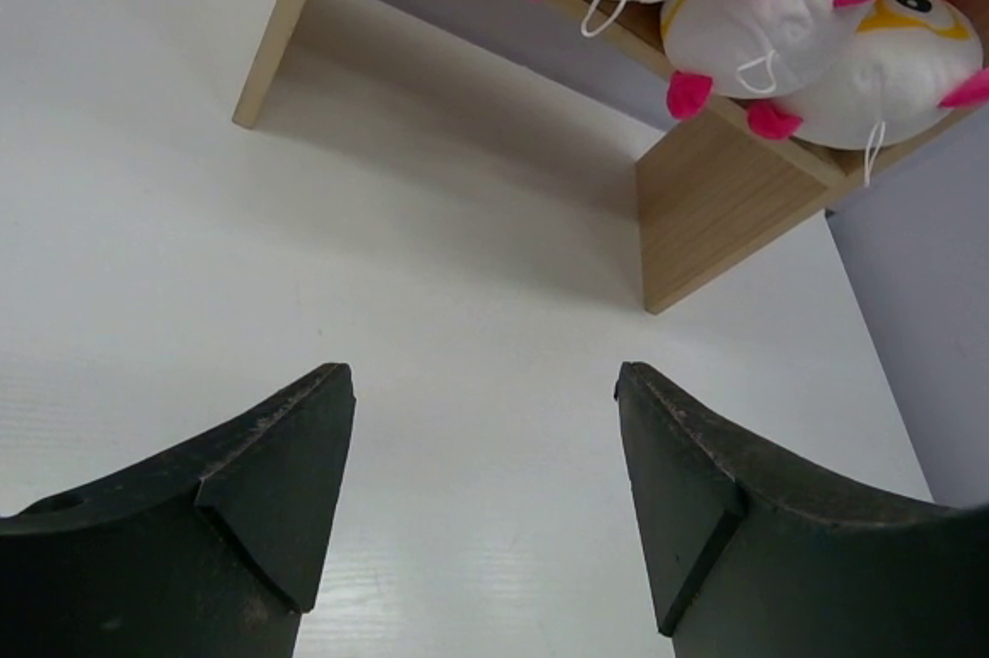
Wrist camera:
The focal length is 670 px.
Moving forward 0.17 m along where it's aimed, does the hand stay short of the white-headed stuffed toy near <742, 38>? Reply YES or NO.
YES
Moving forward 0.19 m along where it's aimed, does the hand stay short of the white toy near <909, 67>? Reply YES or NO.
YES
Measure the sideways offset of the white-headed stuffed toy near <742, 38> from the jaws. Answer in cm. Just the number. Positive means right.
+12.7
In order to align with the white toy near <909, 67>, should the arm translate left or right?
right
